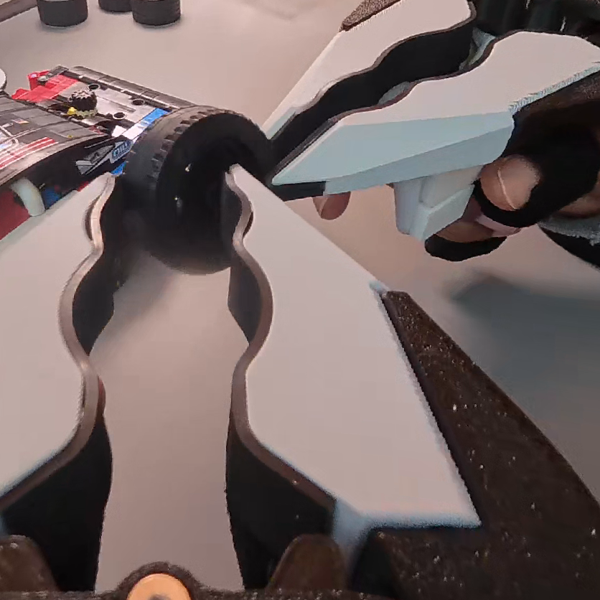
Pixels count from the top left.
In the real scene, the grey table at column 574, row 408 and the spot at pixel column 85, row 407 are separated by 23.1 cm, point to point.
In the real scene, the black wheel at column 167, row 158 and the spot at pixel column 127, row 171 are separated by 1.2 cm, point to point.
In the real scene, the spot at pixel column 131, row 278 and the spot at pixel column 504, row 420 are separated by 22.1 cm, point to point.
In the real scene, the spot at pixel column 331, row 95 and the spot at pixel column 218, row 291 are separated by 13.0 cm, point to point.
The grey table at column 574, row 408 has a depth from the camera of 26.2 cm.
The black wheel at column 167, row 158 lies at roughly 13.0 cm from the camera.
